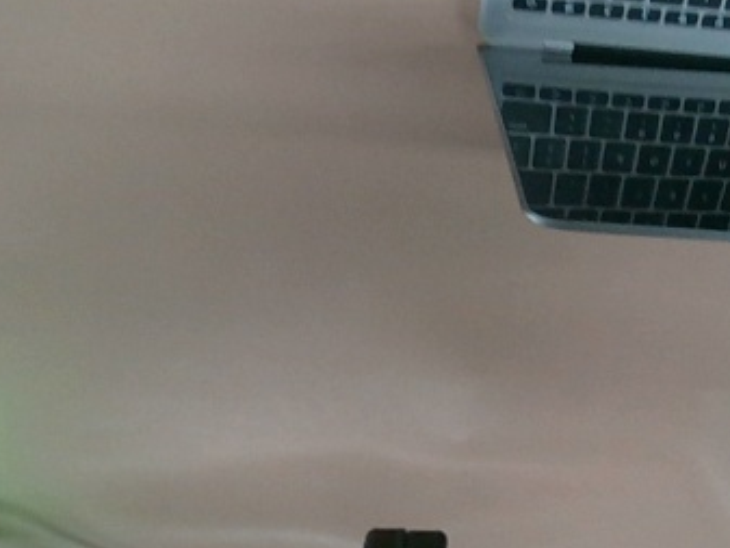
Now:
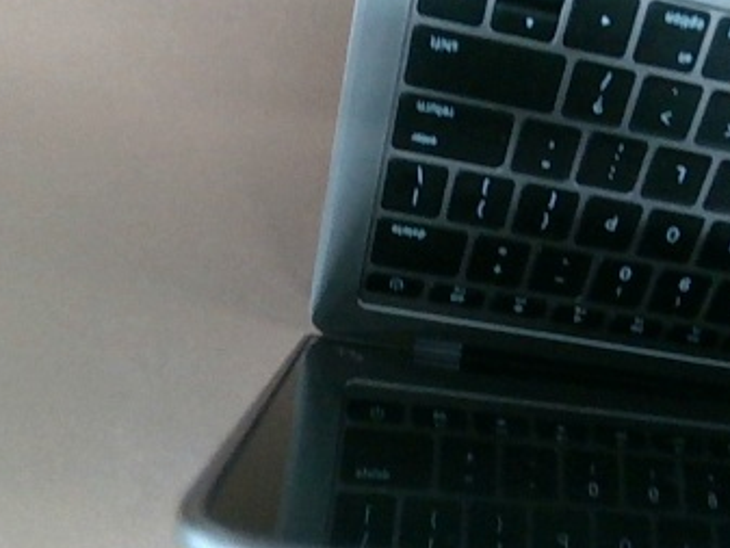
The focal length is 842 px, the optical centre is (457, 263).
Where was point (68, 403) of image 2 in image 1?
[323, 118]
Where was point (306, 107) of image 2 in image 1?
out of view
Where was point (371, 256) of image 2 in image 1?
out of view
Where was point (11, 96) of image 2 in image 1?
out of view
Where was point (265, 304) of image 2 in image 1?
[447, 30]
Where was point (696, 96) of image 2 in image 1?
out of view
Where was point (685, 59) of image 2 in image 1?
out of view
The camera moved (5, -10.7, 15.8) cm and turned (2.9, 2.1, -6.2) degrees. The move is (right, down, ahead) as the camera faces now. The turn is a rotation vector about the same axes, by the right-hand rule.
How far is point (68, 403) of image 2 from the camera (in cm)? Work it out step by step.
Same point in image 1: (323, 118)
Lens distortion: small
With the camera's turn undone = (323, 118) rotated by (-2.9, -2.1, 6.2) degrees = (307, 145)
Disparity in y = 145 − 403 = -258 px
Pixels from centre = 145 − 263 = -118 px
Depth = (focal length × move down − pixels from centre × move ahead) ÷ disparity = (842 × (-10.7) − (-118) × 15.8) ÷ (-258) = (-9009.4 − (-1864.4)) ÷ (-258) = -7145 ÷ (-258) = 27.7 cm
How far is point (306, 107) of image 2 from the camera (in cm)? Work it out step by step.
Same point in image 1: out of view, so can't triangulate
Estimated depth ≈ 22.8 cm
